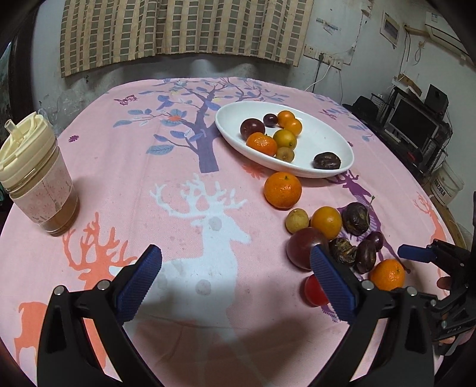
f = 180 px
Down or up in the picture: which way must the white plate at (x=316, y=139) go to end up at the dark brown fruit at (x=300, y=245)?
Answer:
down
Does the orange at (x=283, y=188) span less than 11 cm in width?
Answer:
yes
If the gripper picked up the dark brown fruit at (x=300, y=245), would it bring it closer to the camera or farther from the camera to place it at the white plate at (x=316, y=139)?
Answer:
farther
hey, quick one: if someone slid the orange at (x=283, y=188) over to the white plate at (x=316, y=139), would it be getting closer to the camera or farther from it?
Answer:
farther
